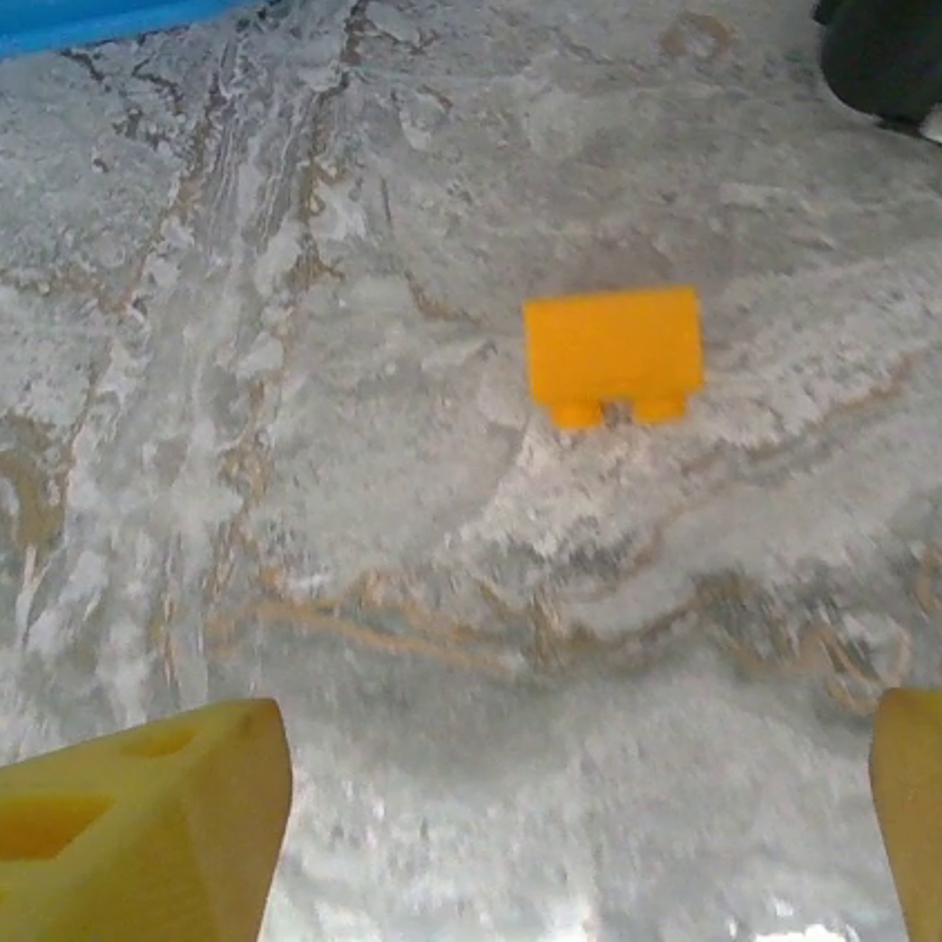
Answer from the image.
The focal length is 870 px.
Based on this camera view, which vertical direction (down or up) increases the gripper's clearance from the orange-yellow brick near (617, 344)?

down

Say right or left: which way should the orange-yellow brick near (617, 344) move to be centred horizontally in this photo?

left

